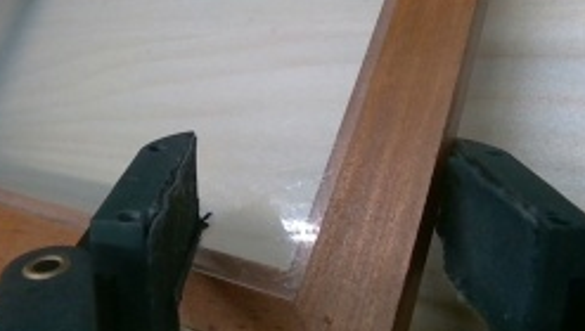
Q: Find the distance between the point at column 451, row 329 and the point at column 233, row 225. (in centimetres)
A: About 6.9 centimeters.
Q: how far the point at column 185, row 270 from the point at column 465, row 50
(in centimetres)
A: About 6.8 centimeters.
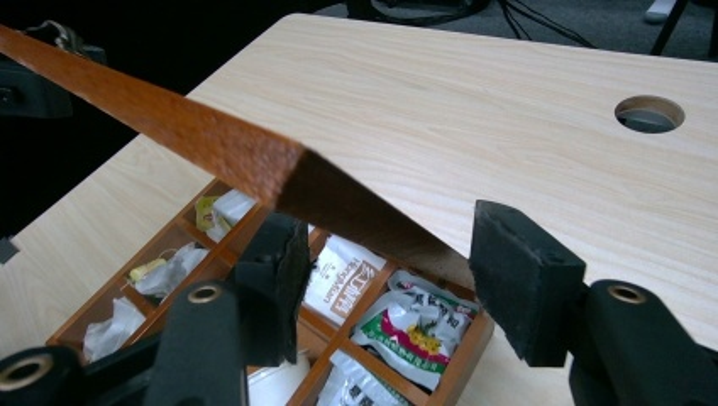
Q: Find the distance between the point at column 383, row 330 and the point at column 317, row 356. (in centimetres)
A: About 4.5 centimeters.
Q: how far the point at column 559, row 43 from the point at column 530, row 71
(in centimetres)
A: About 120.5 centimeters.
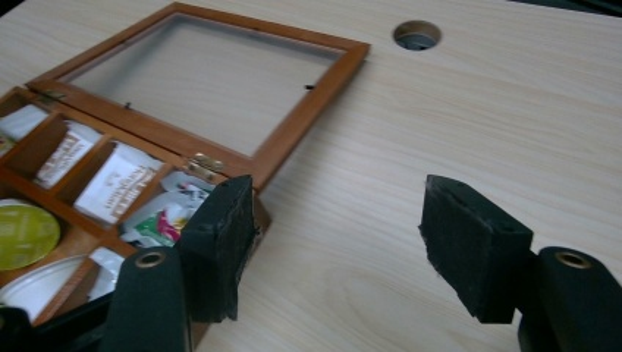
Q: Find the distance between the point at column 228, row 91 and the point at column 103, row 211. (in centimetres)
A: About 16.0 centimeters.
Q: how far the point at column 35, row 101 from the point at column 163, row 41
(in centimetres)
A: About 15.3 centimeters.
